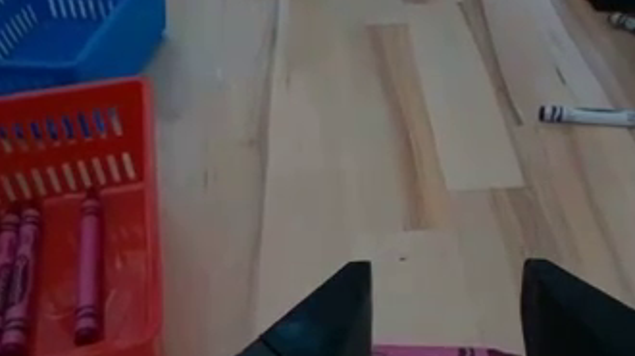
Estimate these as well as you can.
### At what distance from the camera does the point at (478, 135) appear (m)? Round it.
0.35 meters.

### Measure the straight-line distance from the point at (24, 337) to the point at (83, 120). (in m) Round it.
0.10 meters.

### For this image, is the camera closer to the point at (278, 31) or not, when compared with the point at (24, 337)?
No.

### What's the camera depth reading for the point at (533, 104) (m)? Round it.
0.37 meters.

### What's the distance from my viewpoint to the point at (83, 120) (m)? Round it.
0.31 meters.

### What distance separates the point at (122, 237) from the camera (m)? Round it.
0.30 meters.

